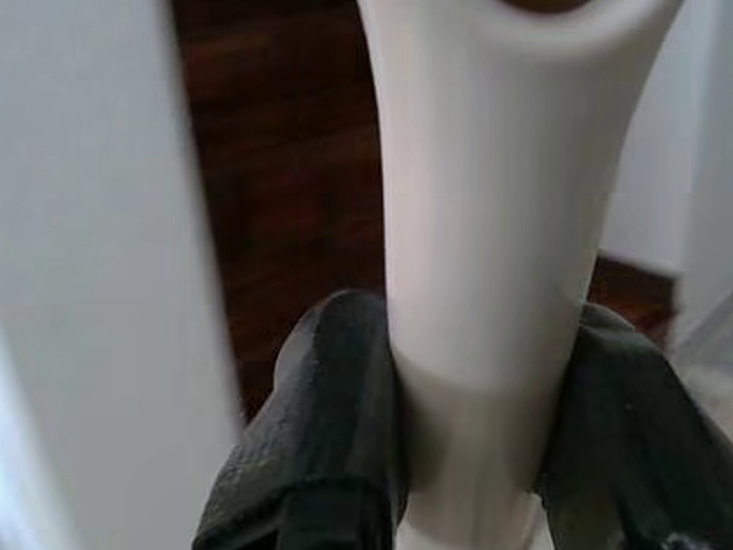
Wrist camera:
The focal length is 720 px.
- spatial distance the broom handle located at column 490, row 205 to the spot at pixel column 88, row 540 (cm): 52
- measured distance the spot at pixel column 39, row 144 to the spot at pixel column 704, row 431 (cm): 41
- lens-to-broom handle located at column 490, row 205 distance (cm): 6
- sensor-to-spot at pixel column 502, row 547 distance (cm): 10
